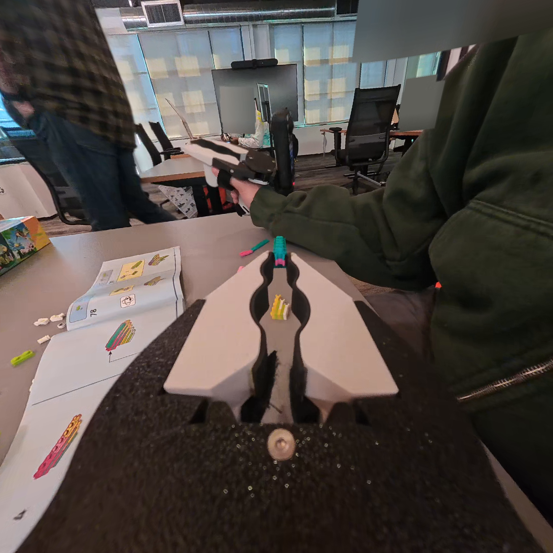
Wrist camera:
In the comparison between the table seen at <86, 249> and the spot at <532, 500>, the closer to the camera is the spot at <532, 500>.
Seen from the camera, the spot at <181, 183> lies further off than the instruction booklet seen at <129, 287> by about 125.1 centimetres.
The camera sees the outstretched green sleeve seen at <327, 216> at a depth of 36.0 centimetres.
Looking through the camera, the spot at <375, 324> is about 8.4 centimetres away.
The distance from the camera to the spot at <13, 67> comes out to 79.4 centimetres.
